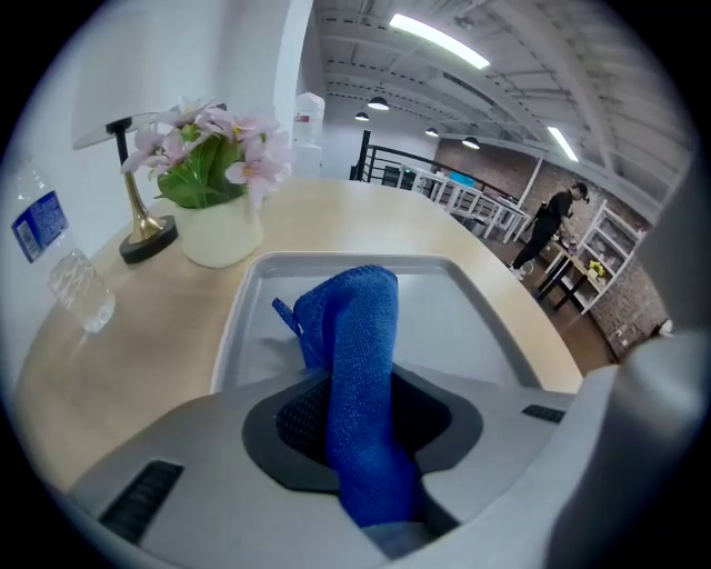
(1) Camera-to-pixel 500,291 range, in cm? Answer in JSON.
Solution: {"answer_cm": 24.3}
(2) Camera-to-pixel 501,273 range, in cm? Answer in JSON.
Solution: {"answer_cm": 29.3}
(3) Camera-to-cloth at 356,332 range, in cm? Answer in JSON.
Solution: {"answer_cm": 8.0}
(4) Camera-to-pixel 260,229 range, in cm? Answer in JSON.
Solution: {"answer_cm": 21.8}
